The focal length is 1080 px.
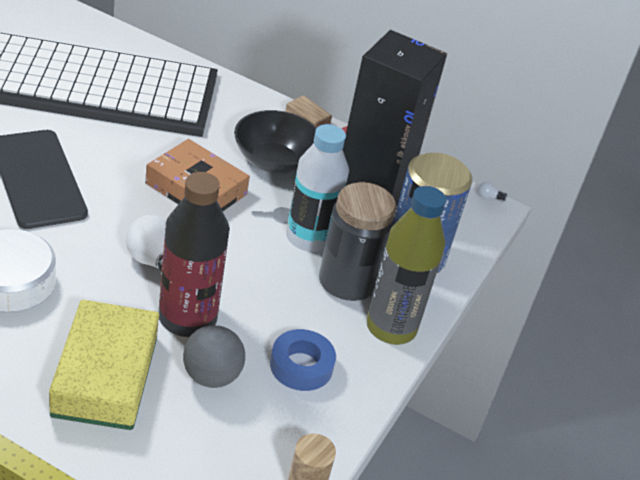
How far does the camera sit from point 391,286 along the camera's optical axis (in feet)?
3.335

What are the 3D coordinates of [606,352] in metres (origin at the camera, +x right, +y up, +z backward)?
(0.613, -0.241, -2.303)

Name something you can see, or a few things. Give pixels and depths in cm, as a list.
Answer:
- ball (214, 356): 94.9 cm
- bottle (317, 189): 108.6 cm

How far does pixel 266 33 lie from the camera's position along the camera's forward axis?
1.774 m

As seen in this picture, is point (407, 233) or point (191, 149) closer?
point (407, 233)

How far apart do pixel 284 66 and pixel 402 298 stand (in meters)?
0.858

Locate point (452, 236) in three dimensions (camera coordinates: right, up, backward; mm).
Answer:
(137, 4, -1114)

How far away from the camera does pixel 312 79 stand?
5.838 feet

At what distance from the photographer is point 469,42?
1598mm

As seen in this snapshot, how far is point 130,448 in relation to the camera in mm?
924

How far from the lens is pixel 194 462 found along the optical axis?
924mm

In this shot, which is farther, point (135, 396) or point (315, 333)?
point (315, 333)

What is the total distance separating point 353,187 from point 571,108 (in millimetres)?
638

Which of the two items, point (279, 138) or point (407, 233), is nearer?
point (407, 233)

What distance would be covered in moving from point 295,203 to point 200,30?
81.2 cm

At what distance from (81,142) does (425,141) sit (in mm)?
682

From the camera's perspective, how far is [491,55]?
159.2 cm

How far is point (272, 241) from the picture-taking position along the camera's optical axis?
45.11 inches
